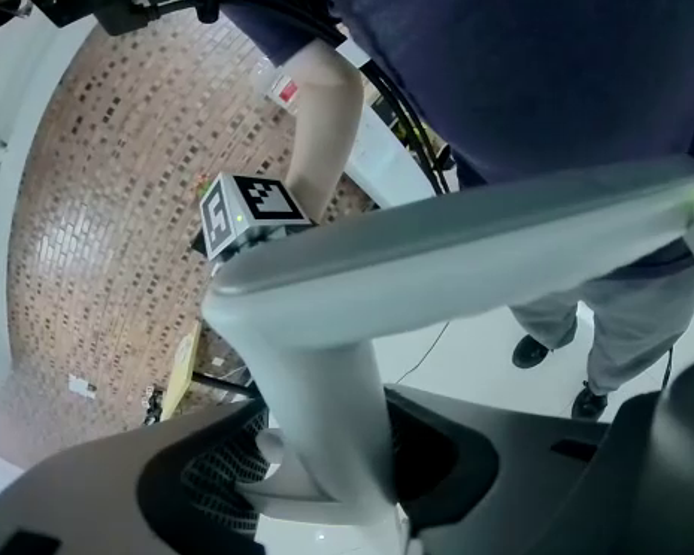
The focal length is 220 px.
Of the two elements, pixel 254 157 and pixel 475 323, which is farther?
pixel 254 157

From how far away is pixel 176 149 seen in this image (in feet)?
3.291

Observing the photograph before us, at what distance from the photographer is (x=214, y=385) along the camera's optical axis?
1.483 m

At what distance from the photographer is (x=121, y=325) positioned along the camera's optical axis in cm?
125.6

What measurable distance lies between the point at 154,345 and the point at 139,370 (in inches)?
15.88

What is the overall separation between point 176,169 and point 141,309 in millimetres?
1090

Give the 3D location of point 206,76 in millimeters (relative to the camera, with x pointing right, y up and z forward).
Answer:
(-774, 1181, 882)

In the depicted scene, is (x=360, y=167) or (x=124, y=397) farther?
(x=124, y=397)

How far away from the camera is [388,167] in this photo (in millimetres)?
1244

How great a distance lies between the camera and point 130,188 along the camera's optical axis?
3.145 feet

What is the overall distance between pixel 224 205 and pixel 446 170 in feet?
5.156

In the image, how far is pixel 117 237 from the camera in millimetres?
1028

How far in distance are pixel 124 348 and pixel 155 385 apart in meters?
0.534

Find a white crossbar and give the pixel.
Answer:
[472,254]

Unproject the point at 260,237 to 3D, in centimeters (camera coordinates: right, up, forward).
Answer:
(-6.9, 3.2, 17.0)

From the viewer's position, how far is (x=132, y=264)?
45.02 inches

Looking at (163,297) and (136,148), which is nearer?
(136,148)

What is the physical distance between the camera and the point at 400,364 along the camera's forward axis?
3.642ft
